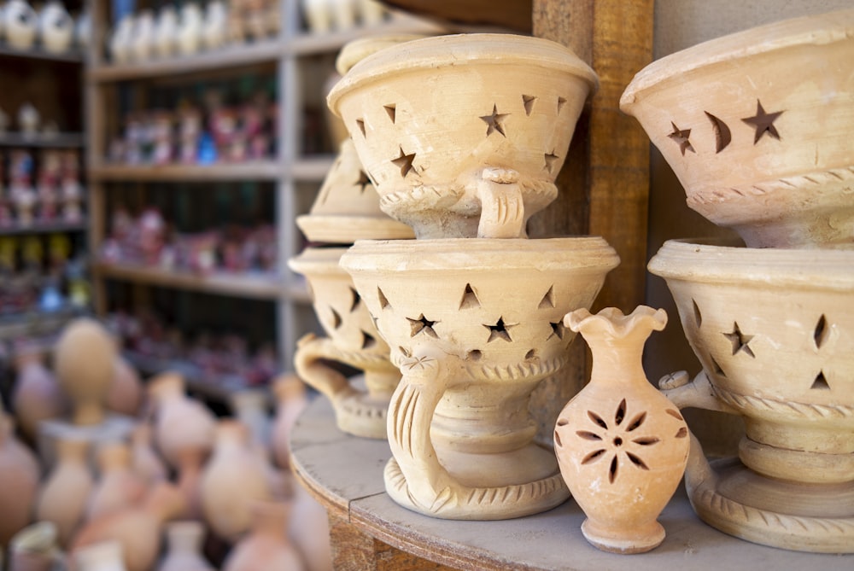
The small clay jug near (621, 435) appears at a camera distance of 0.652 m.
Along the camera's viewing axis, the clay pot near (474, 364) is 0.726 m out.
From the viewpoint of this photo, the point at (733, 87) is 0.653 m away.
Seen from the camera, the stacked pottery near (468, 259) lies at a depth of 0.682 m.
